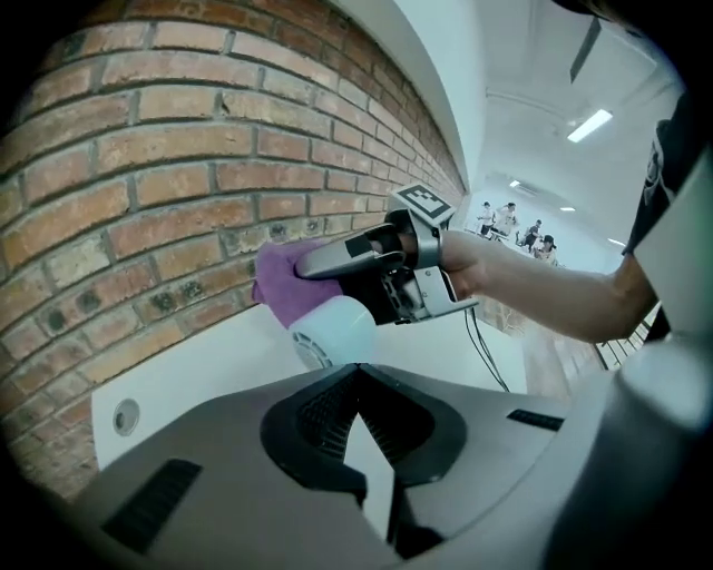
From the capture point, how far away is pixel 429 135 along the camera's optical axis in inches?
26.96

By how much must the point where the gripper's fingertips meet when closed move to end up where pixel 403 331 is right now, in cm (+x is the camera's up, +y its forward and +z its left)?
(-5.7, 26.1, -10.6)

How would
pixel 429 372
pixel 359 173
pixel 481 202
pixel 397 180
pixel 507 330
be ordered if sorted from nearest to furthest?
pixel 429 372 < pixel 359 173 < pixel 397 180 < pixel 507 330 < pixel 481 202

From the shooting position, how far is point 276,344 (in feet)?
0.967

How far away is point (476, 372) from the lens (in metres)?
0.295

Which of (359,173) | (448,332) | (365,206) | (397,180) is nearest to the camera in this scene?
(448,332)

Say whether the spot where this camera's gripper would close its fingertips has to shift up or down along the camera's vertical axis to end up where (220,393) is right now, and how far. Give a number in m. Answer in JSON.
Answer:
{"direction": "down", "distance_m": 0.120}

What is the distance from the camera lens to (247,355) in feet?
0.855

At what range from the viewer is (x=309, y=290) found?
159 mm

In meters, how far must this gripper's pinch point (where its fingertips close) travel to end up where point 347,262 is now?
0.086

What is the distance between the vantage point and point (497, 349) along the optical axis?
0.353 m

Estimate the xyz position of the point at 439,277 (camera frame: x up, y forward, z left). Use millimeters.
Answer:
(6, 155, -84)

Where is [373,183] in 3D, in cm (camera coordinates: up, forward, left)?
(34.0, 51.9, -6.7)

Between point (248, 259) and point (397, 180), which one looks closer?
point (248, 259)

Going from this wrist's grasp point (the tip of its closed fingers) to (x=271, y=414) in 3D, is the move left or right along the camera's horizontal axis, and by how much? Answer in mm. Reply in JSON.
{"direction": "left", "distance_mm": 40}

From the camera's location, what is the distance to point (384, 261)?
165mm

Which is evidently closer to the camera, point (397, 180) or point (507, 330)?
point (397, 180)

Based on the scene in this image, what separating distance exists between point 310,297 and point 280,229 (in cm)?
24.3

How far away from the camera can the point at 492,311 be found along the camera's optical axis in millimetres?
2074

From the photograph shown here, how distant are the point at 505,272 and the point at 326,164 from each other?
0.403 m

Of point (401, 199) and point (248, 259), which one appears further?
point (248, 259)

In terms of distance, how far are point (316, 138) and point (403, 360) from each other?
49.4 centimetres

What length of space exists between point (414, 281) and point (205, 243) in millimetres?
318

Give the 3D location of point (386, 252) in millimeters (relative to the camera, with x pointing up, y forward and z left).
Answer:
(31, 162, -31)

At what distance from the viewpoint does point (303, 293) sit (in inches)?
6.23

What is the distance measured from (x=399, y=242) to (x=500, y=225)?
192.55 inches

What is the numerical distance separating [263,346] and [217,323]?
117mm
